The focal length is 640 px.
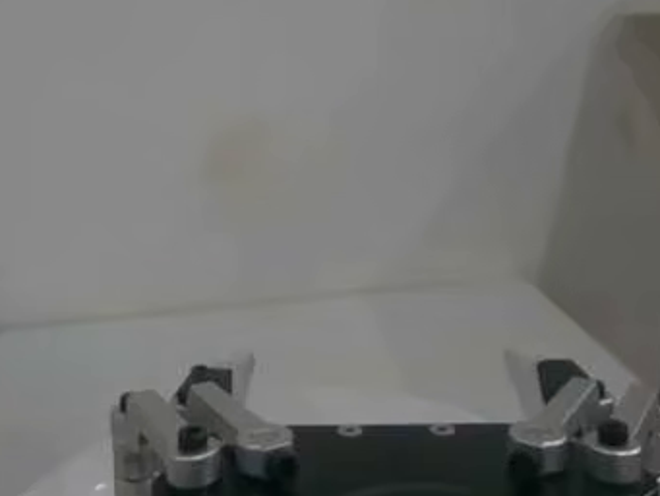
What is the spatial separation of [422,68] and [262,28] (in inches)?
5.55

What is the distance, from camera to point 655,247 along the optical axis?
2.095 ft

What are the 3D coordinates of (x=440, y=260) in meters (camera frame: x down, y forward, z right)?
(0.011, 0.609, 0.105)

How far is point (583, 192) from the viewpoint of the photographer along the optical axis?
0.61 meters

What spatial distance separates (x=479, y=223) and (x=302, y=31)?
23.9 cm

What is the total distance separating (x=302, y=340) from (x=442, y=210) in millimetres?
179

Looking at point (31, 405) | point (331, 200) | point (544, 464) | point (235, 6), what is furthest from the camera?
point (331, 200)

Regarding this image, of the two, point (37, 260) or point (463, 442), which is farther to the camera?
point (37, 260)

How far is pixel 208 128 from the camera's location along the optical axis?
537 mm

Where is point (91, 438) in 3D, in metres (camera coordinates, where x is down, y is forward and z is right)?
(0.121, 0.419, -0.151)

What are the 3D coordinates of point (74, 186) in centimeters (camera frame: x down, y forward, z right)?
(-5.1, 53.8, -21.2)

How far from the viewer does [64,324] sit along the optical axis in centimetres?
57.6

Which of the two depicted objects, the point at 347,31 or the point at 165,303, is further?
the point at 165,303

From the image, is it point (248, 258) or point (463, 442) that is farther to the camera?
point (248, 258)

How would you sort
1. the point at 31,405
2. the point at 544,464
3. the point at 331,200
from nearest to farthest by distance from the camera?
the point at 544,464 < the point at 31,405 < the point at 331,200

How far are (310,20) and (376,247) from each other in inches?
8.23

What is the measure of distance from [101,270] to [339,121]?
0.24m

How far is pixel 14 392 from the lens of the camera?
475mm

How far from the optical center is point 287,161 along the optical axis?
55.6 centimetres

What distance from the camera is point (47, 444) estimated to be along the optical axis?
416mm

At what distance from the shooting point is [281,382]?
1.537 feet

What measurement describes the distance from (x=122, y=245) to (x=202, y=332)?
0.10 metres

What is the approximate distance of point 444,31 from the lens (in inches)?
21.19
